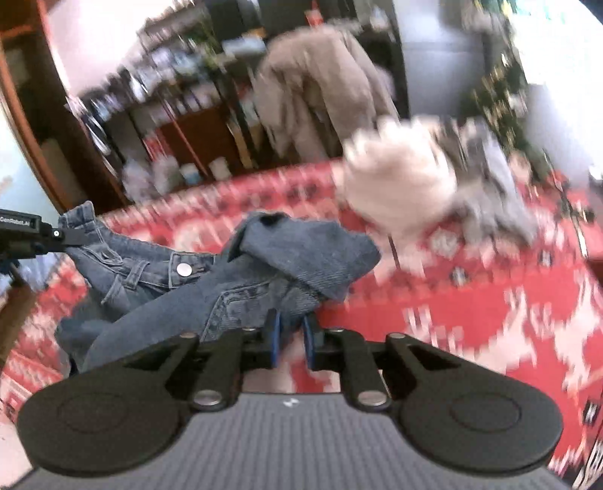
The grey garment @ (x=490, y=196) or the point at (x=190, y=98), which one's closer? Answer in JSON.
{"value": "grey garment @ (x=490, y=196)"}

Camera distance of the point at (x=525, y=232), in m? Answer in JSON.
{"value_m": 0.246}

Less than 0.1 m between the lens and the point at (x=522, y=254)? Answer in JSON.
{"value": false}

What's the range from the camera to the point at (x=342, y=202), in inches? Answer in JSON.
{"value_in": 16.2}

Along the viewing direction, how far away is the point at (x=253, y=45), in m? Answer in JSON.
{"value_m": 1.194}

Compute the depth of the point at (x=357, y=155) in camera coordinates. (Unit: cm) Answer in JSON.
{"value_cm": 32.2}

